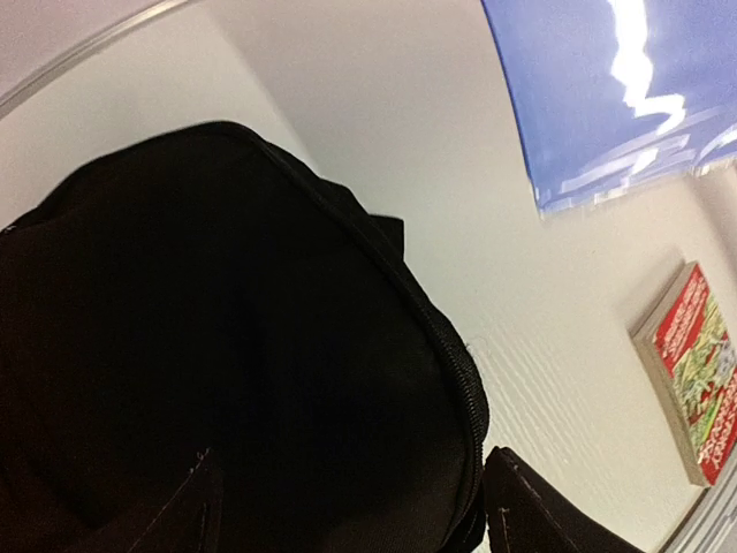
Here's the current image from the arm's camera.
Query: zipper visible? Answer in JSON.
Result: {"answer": true}
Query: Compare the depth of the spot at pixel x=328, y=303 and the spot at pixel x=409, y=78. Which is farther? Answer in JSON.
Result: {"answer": "spot at pixel x=409, y=78"}
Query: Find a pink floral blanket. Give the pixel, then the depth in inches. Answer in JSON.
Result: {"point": null, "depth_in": null}
